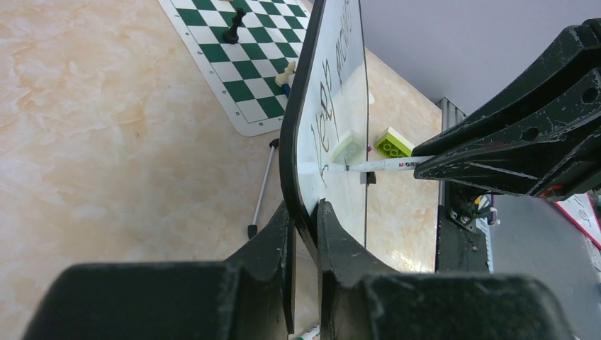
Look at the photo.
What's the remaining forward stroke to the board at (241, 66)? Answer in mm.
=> 344 mm
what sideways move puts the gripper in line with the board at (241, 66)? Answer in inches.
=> Left by 3.9 in
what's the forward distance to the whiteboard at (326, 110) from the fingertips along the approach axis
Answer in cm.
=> 5.1 cm
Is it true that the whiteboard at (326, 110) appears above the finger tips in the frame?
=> Yes
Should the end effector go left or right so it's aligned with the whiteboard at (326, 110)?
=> Right
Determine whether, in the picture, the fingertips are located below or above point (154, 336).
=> Above
